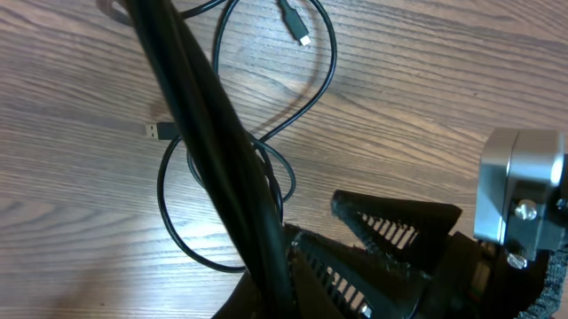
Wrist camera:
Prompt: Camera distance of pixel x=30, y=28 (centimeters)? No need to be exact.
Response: 21 centimeters.

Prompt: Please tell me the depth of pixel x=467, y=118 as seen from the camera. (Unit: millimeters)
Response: 327 millimeters.

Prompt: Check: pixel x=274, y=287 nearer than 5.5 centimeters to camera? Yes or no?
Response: No.

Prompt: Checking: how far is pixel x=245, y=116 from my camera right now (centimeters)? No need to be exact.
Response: 27 centimeters.

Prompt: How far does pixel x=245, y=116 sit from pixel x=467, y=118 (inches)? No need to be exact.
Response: 10 inches.

